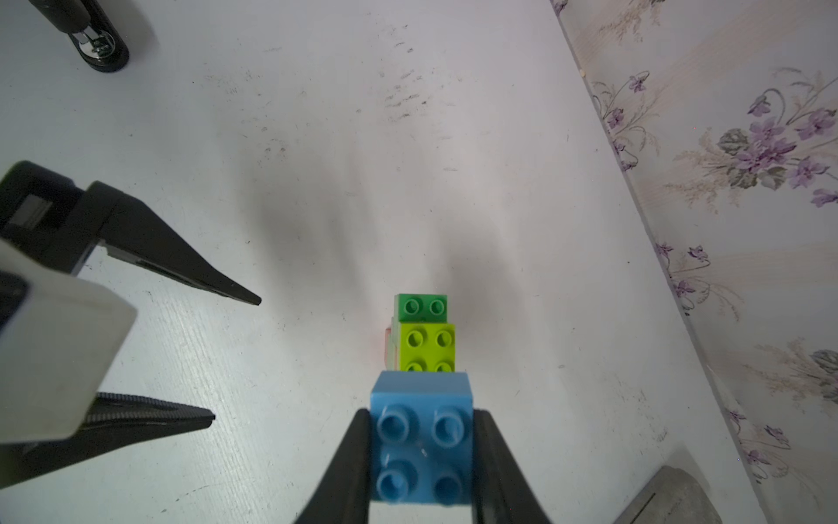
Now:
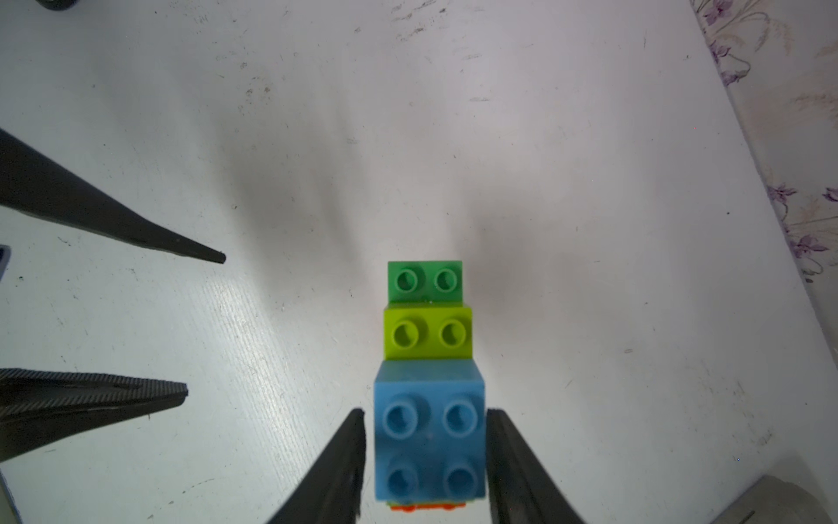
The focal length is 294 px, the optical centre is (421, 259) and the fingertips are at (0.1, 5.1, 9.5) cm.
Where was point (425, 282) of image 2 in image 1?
[423, 308]
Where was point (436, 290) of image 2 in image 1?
[430, 313]
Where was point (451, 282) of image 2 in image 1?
[440, 308]
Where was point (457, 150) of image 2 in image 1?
[433, 206]
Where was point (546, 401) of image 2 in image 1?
[500, 407]
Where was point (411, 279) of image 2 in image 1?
[414, 306]
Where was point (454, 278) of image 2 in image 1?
[442, 305]
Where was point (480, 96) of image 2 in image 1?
[451, 167]
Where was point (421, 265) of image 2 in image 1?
[421, 296]
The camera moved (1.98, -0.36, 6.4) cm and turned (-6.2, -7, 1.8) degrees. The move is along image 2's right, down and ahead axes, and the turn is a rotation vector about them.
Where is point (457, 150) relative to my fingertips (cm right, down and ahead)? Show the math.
Match in image 1: (433, 206)
Lens distortion: small, but non-square pixels can throw off triangulation
Estimated depth ≈ 26.4 cm
Right of the camera ≈ 3.2 cm
Down from the camera ≈ -9.2 cm
Offset = (right, down, depth) − fingertips = (3.2, -9.2, 26.4) − (0.1, 5.1, 9.5) = (3.1, -14.3, 16.9) cm
Between the fingers? no
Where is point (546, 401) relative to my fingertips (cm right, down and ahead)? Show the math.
Match in image 1: (500, 407)
Lens distortion: small, but non-square pixels can throw off triangulation
Estimated depth ≈ 26.5 cm
Right of the camera ≈ 11.2 cm
Down from the camera ≈ 11.9 cm
Offset = (right, down, depth) − fingertips = (11.2, 11.9, 26.5) − (0.1, 5.1, 9.5) = (11.1, 6.8, 17.0) cm
Between the fingers? no
